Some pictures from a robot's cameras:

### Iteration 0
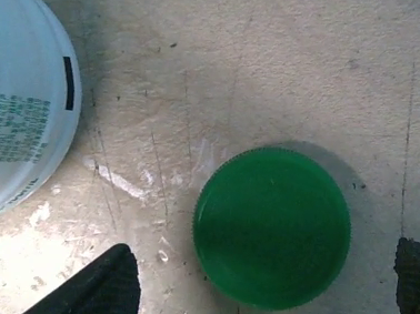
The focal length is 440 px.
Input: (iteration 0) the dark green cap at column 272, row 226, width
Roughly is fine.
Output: ~4 centimeters

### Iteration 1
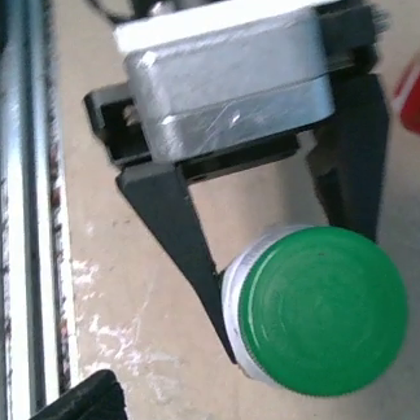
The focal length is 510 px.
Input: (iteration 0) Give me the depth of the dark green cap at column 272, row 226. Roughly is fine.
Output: ~11 centimeters
